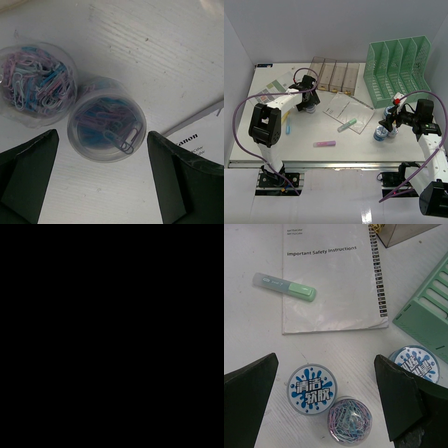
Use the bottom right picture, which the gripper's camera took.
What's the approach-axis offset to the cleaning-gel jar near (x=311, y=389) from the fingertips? 1.3 cm
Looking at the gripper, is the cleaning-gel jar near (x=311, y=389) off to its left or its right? left
